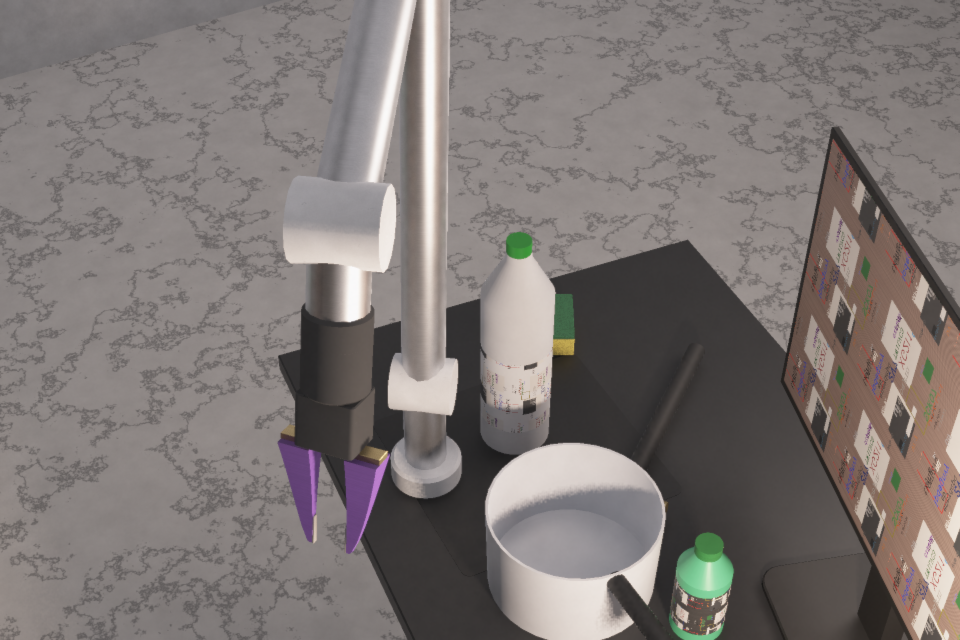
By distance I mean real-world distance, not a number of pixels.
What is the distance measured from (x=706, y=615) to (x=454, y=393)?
385 mm

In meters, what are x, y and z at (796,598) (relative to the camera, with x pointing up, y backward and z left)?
(-0.317, -1.601, -0.360)

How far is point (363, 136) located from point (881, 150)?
9.121ft

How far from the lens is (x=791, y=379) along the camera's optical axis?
5.491ft

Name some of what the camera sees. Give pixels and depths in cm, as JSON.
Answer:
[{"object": "pot", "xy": [575, 537], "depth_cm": 167.4}]

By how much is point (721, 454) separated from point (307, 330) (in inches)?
33.14

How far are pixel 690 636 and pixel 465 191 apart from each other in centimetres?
203.8

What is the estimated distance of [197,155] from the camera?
3.581 m

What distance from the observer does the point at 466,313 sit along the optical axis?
6.496 ft

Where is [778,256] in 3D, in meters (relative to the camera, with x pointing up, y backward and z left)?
(0.148, -3.281, -0.696)

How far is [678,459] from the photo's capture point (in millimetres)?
1774

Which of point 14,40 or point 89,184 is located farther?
point 14,40

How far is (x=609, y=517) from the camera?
1693mm

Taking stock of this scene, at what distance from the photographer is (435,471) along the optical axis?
5.611 ft

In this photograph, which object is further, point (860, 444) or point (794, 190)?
point (794, 190)

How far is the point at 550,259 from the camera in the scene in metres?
3.272

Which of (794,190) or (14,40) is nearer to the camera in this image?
(794,190)

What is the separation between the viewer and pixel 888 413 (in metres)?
1.412
